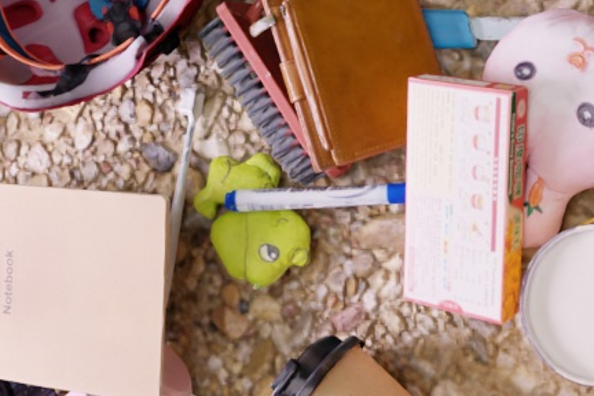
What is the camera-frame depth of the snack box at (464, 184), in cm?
83.2
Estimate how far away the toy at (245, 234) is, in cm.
92.6
